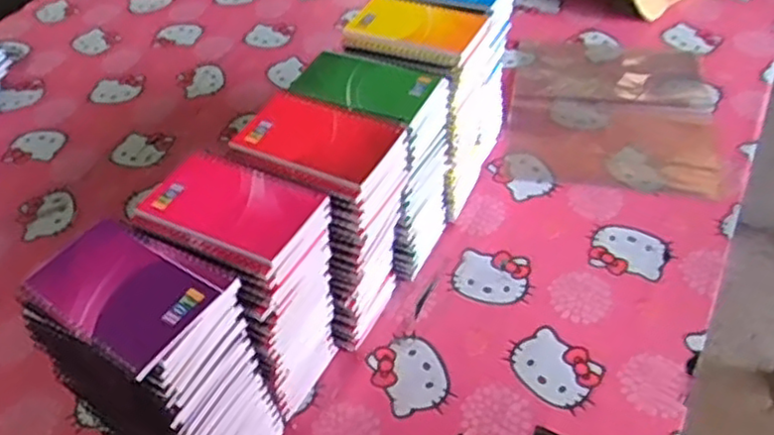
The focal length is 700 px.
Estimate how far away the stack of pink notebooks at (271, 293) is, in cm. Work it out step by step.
Opposite edges: (182, 162), (333, 358)
Physical size ≈ 22.2 cm
Size in the image = √((333 - 182)² + (358 - 162)²) = 247 px
Depth = focal length · physical size / size in the image = 700 · 22.2 / 247 = 62.9 cm
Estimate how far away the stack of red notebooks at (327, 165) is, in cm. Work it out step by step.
Opposite edges: (270, 99), (385, 309)
Physical size ≈ 23.2 cm
Size in the image = √((385 - 270)² + (309 - 99)²) = 239 px
Depth = focal length · physical size / size in the image = 700 · 23.2 / 239 = 67.9 cm
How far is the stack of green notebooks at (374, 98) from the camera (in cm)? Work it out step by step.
Opposite edges: (317, 55), (432, 250)
Physical size ≈ 23.7 cm
Size in the image = √((432 - 317)² + (250 - 55)²) = 226 px
Depth = focal length · physical size / size in the image = 700 · 23.7 / 226 = 73.4 cm
